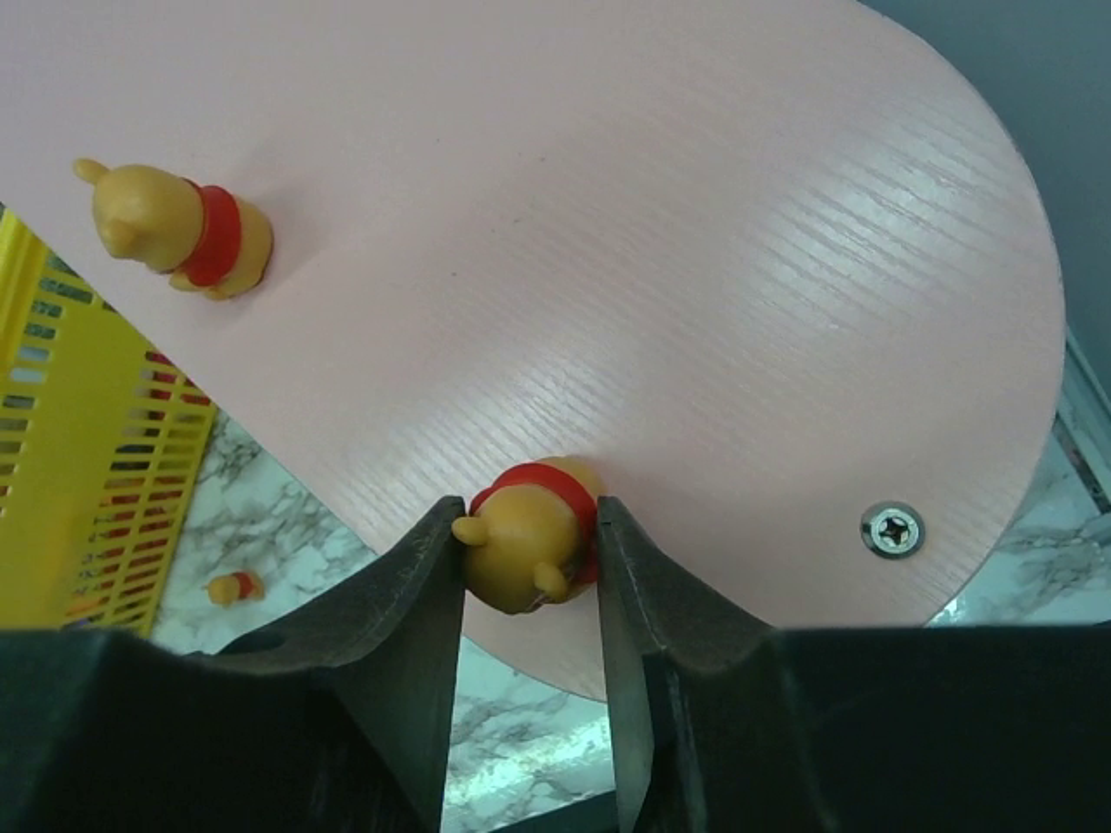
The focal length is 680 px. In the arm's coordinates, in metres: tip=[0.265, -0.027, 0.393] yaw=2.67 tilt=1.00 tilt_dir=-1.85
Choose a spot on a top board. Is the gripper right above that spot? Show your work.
Top board: at (695, 261)
Where the gripper would land: (532, 510)
Offset right in the picture ≈ 0.034 m
Offset up in the picture ≈ 0.058 m
Picture right, in the arm's axes = (cos(yaw), sin(yaw)) = (cos(2.67), sin(2.67)) = (-0.891, 0.454)
Picture up, in the arm's axes = (-sin(yaw), cos(yaw)) = (-0.454, -0.891)
Move = offset right * picture right + offset up * picture up = 0.034 * (-0.891, 0.454) + 0.058 * (-0.454, -0.891) = (-0.057, -0.036) m
New position = tip + move = (0.265, -0.027) + (-0.057, -0.036) = (0.208, -0.063) m
Length of the move = sqrt((-0.057)^2 + (-0.036)^2) = 0.067 m
Lined up (within 0.02 m)? 0.067 >= 0.02, so no
